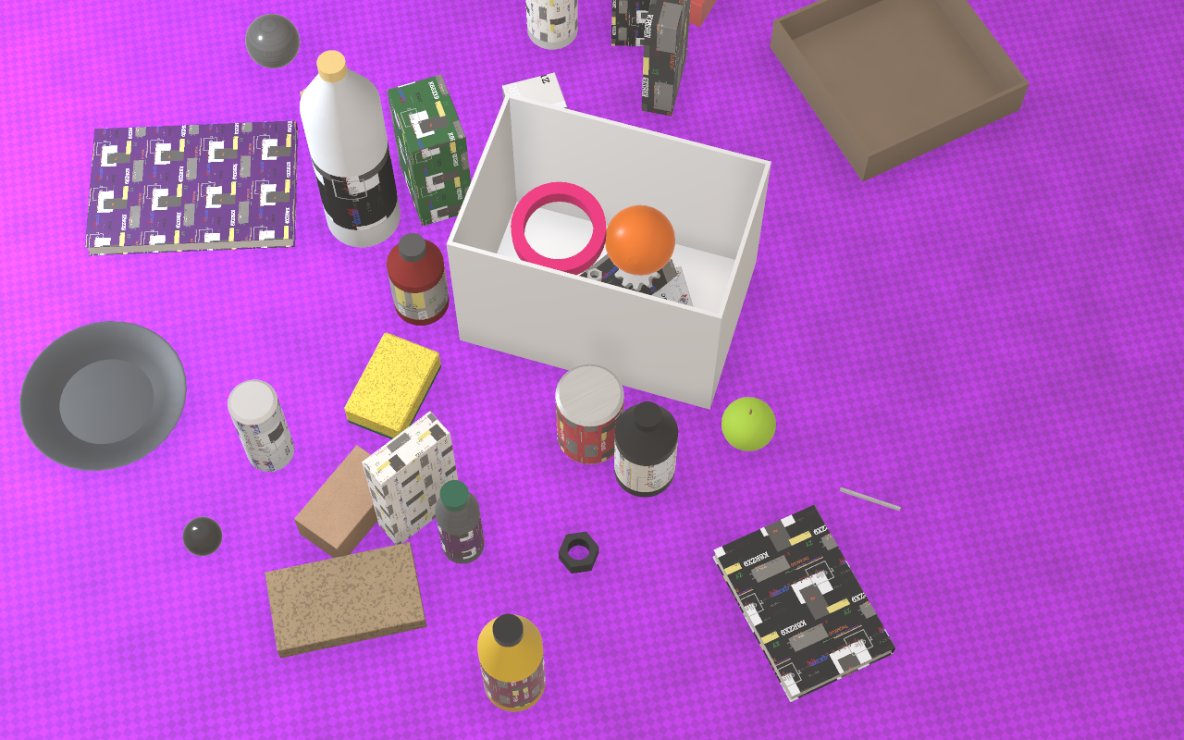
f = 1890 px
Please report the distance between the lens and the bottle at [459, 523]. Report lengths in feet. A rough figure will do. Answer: 6 ft
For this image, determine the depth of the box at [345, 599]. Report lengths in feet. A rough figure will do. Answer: 7 ft
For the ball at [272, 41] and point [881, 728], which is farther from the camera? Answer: the ball at [272, 41]
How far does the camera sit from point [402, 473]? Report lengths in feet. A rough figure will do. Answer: 6 ft
